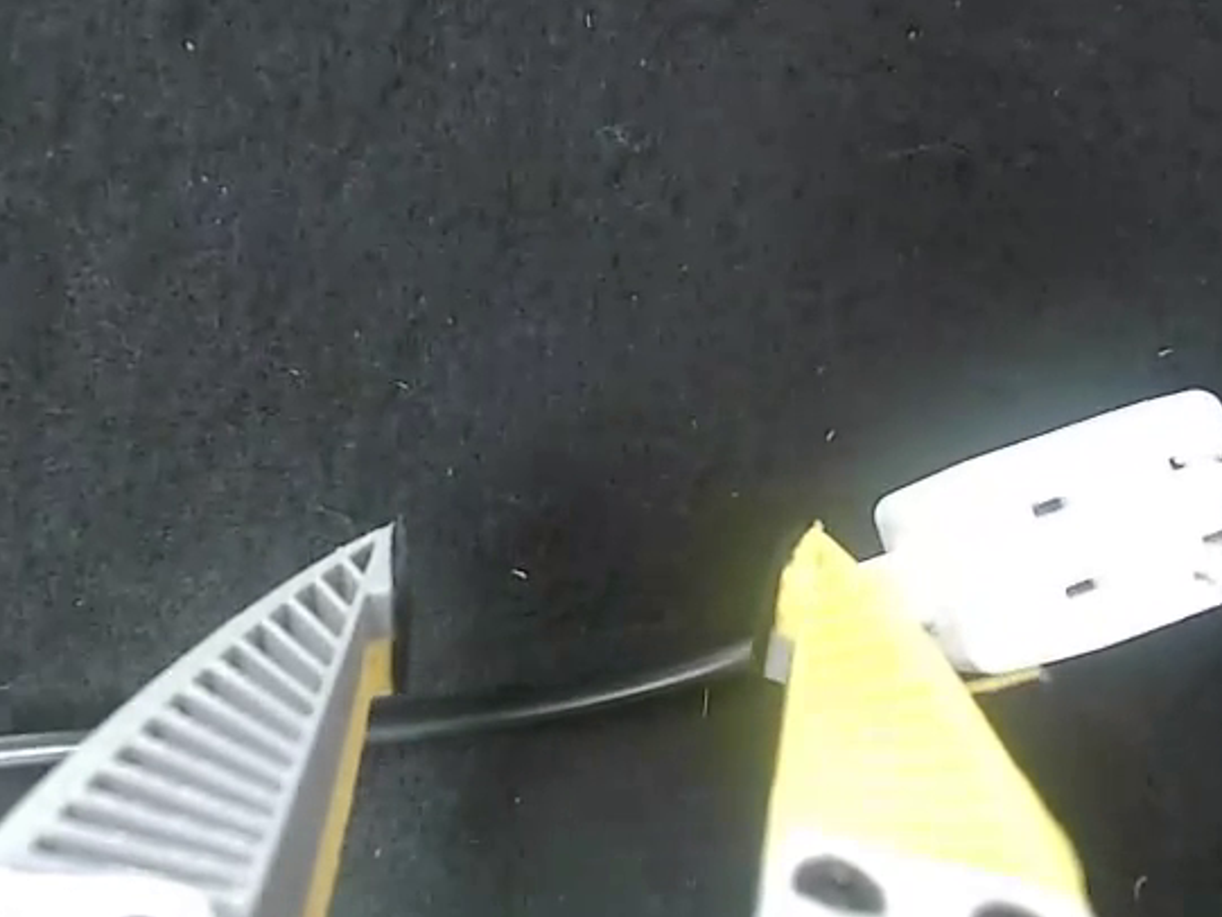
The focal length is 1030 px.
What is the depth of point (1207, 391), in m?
0.160
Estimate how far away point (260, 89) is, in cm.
15.6
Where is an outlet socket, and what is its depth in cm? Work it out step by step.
Location: (1067, 540)
Endpoints: (1045, 435), (1116, 643)
Size in the image = sqrt((1116 - 1045)**2 + (643 - 435)**2) = 220 px
True size ~ 2.9 cm
Distance = focal length * true size / size in the image = 1030 * 2.9 / 220 = 13.6 cm
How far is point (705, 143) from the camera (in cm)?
16.0
